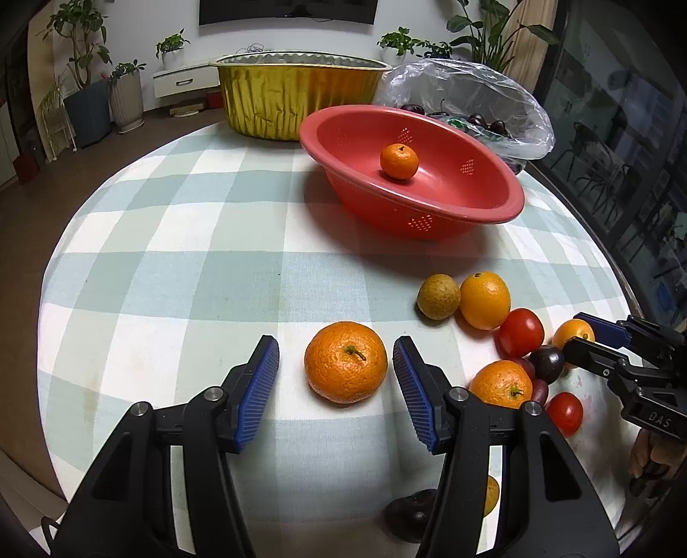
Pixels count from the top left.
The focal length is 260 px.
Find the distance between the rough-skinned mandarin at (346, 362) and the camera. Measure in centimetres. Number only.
10.7

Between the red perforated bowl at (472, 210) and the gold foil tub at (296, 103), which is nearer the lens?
red perforated bowl

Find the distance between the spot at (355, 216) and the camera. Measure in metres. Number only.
0.209

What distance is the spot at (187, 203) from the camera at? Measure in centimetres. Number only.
19.9

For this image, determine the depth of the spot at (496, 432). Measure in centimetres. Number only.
6.2

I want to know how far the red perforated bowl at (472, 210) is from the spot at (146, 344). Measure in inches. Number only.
8.2

